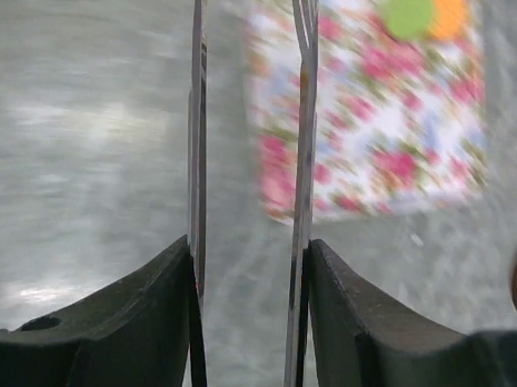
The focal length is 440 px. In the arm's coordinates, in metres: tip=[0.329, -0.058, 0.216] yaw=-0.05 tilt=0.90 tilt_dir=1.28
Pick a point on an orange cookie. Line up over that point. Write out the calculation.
Orange cookie: pixel (451, 8)
Where the gripper would land: (192, 211)
Error right in the image ≈ 0.222 m
Error up in the image ≈ 0.178 m
Image right, in the arm's axes = (cos(yaw), sin(yaw)) = (cos(-0.05), sin(-0.05)) = (0.999, -0.050)
Image up, in the arm's axes = (-sin(yaw), cos(yaw)) = (0.050, 0.999)
Move = error right × image right + error up × image up = 0.222 × (0.999, -0.050) + 0.178 × (0.050, 0.999) = (0.231, 0.167) m
New position = tip + move = (0.329, -0.058) + (0.231, 0.167) = (0.560, 0.109) m
Length of the move = √(0.231² + 0.167²) = 0.285 m
Lined up before the move (within 0.02 m)? 0.285 ≥ 0.02, so no
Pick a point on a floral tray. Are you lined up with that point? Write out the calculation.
Floral tray: pixel (401, 90)
Where the gripper would land: (192, 211)
Error right in the image ≈ 0.182 m
Error up in the image ≈ 0.105 m
Image right, in the arm's axes = (cos(yaw), sin(yaw)) = (cos(-0.05), sin(-0.05)) = (0.999, -0.050)
Image up, in the arm's axes = (-sin(yaw), cos(yaw)) = (0.050, 0.999)
Move = error right × image right + error up × image up = 0.182 × (0.999, -0.050) + 0.105 × (0.050, 0.999) = (0.187, 0.096) m
New position = tip + move = (0.329, -0.058) + (0.187, 0.096) = (0.516, 0.038) m
Length of the move = √(0.187² + 0.096²) = 0.210 m
Lined up (within 0.02 m)? 0.210 ≥ 0.02, so no
